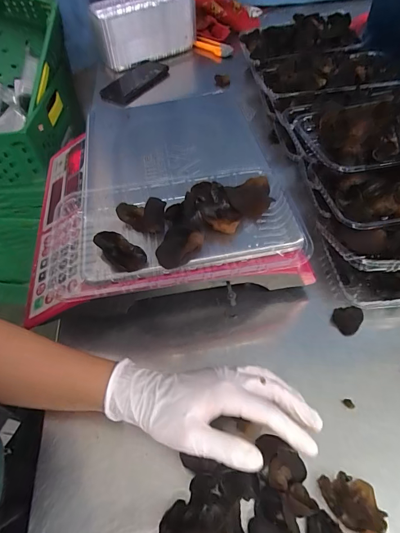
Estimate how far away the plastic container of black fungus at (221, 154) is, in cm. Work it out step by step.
Opposite edges: (82, 237), (310, 238)
True span ≈ 27.5 cm
Span in the image = √((310 - 82)² + (238 - 237)²) = 228 px
Focal length ≈ 350 px
Distance = focal length · true span / span in the image = 350 · 27.5 / 228 = 42.2 cm
